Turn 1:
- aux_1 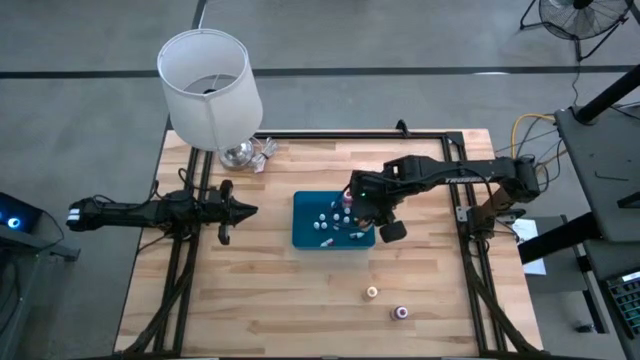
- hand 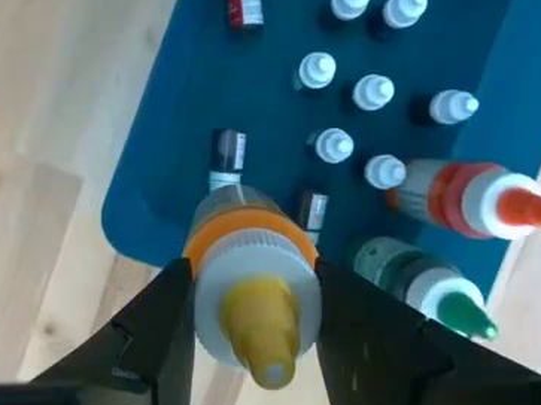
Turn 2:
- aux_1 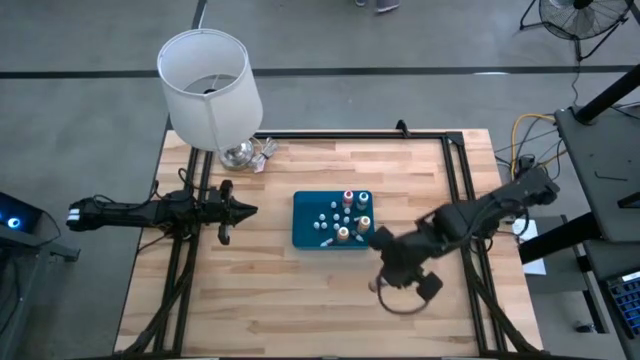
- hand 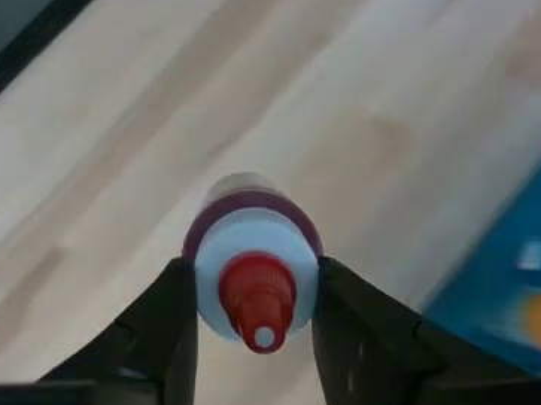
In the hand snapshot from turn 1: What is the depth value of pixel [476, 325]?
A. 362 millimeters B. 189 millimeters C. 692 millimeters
B. 189 millimeters
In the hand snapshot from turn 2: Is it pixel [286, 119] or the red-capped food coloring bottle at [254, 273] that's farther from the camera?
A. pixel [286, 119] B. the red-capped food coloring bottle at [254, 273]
A. pixel [286, 119]
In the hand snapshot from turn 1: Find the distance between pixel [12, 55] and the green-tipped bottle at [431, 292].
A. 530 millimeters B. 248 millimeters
B. 248 millimeters
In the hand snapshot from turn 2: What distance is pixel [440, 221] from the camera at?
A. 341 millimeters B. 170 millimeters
A. 341 millimeters
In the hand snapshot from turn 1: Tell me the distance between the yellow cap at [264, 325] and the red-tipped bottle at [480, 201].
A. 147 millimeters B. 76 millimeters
A. 147 millimeters
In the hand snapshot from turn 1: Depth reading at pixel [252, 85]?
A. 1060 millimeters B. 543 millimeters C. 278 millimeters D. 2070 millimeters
C. 278 millimeters
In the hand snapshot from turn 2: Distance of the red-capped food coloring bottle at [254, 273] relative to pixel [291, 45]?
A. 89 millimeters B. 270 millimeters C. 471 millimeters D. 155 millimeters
B. 270 millimeters
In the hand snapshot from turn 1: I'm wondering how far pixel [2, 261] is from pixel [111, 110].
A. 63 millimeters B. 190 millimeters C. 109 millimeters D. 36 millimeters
C. 109 millimeters
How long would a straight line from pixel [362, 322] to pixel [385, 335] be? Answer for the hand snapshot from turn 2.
5 millimeters
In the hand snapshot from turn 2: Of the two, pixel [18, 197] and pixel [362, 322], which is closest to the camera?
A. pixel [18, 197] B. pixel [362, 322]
B. pixel [362, 322]
